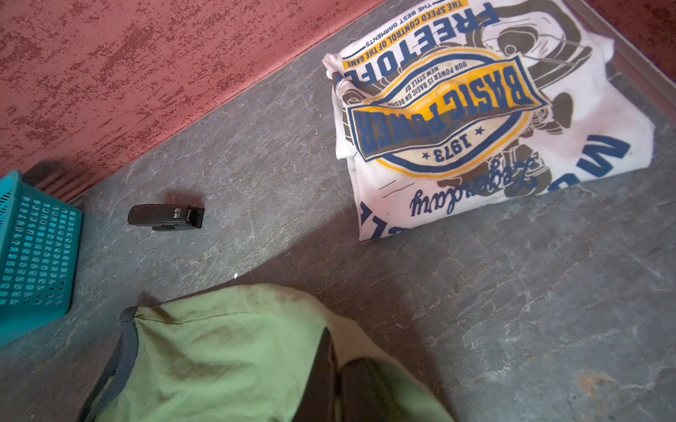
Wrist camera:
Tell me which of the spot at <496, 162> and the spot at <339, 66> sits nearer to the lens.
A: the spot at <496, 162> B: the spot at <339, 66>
A
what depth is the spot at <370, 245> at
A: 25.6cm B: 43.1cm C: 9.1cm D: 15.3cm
A
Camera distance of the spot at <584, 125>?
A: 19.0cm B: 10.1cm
A
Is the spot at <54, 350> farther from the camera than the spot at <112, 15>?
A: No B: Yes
B
